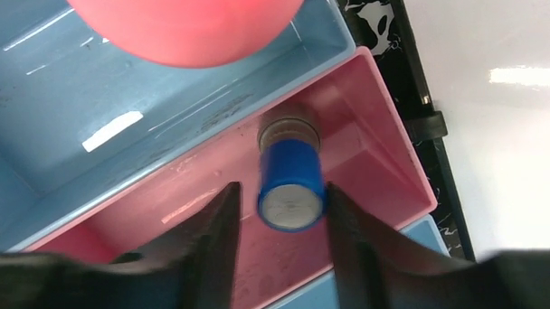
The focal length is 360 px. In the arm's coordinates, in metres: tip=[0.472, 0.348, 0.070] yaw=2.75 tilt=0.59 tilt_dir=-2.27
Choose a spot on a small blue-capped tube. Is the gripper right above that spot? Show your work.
Small blue-capped tube: at (290, 190)
Spot straight below the gripper: (281, 190)
Gap right in the picture ≈ -0.001 m
Gap up in the picture ≈ 0.010 m
Picture right, in the arm's axes = (cos(yaw), sin(yaw)) = (cos(2.75), sin(2.75)) = (-0.924, 0.382)
Picture up, in the arm's axes = (-sin(yaw), cos(yaw)) = (-0.382, -0.924)
Move = gap right × picture right + gap up × picture up = -0.001 × (-0.924, 0.382) + 0.010 × (-0.382, -0.924) = (-0.003, -0.010) m
New position = tip + move = (0.472, 0.348) + (-0.003, -0.010) = (0.469, 0.338) m
Length of the move = √((-0.003)² + (-0.010)²) = 0.010 m
Lined up (within 0.02 m)? 0.010 < 0.02, so yes
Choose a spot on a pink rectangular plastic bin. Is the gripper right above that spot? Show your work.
Pink rectangular plastic bin: at (382, 132)
Spot straight below the gripper: (281, 190)
Gap right in the picture ≈ 0.043 m
Gap up in the picture ≈ 0.023 m
Picture right, in the arm's axes = (cos(yaw), sin(yaw)) = (cos(2.75), sin(2.75)) = (-0.924, 0.382)
Picture up, in the arm's axes = (-sin(yaw), cos(yaw)) = (-0.382, -0.924)
Move = gap right × picture right + gap up × picture up = 0.043 × (-0.924, 0.382) + 0.023 × (-0.382, -0.924) = (-0.049, -0.005) m
New position = tip + move = (0.472, 0.348) + (-0.049, -0.005) = (0.423, 0.343) m
Length of the move = √((-0.049)² + (-0.005)²) = 0.049 m
Lined up (within 0.02 m)? 0.049 ≥ 0.02, so no
